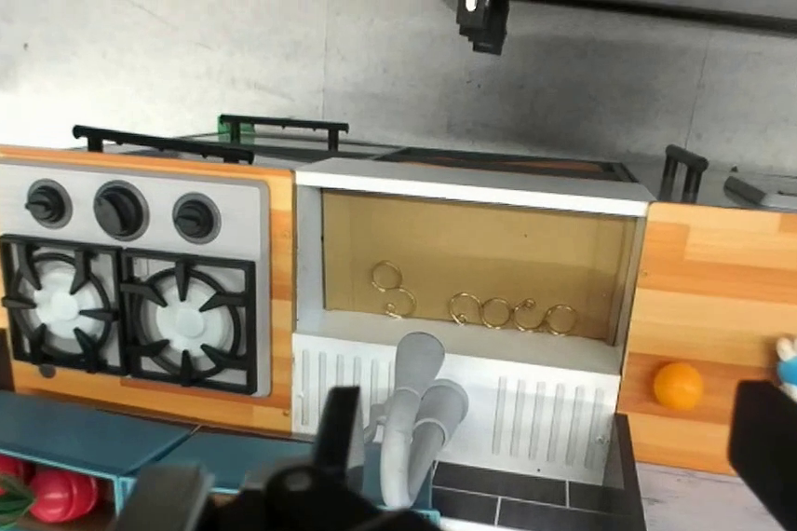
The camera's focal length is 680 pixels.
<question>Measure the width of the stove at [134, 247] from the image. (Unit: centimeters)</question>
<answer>approx. 21.7 cm</answer>
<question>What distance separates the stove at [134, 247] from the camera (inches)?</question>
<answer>approx. 27.9 in</answer>
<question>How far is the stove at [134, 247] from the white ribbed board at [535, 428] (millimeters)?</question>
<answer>approx. 449 mm</answer>
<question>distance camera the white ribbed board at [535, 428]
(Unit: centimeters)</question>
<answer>approx. 63.7 cm</answer>
